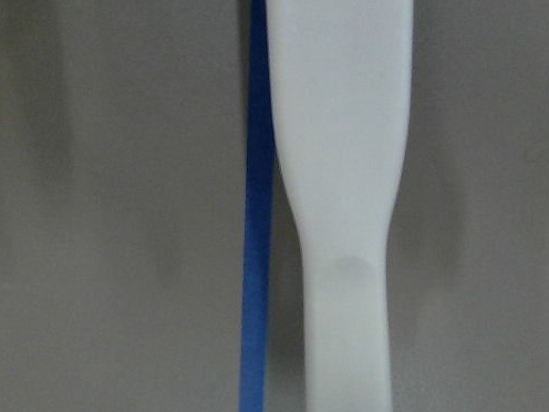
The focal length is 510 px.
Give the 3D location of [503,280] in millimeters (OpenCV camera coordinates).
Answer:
(92, 30, 199)

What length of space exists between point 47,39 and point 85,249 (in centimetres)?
7.7

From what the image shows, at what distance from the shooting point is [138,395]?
0.207 metres

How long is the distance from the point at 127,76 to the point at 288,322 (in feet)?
0.361

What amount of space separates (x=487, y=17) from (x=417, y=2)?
0.026 m

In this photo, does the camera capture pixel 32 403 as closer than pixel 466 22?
No

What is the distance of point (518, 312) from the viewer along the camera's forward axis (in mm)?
201

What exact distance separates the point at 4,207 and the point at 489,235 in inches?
7.27

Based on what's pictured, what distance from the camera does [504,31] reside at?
0.606 ft

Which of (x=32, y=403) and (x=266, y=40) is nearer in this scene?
(x=266, y=40)

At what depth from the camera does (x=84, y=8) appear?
18.5 cm

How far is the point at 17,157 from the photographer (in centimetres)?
19.3

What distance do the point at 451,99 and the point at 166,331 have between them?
141 mm

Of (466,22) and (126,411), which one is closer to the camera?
(466,22)

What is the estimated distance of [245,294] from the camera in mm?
200

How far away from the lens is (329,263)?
0.532ft

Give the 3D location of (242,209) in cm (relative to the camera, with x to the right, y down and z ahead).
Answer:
(-1.2, 0.2, 19.5)

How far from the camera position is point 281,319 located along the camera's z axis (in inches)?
7.96

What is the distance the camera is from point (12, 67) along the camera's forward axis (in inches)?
7.41

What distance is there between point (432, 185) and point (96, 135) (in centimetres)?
12.6

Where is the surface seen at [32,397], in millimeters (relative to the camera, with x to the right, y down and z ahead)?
(-96, 76, 207)
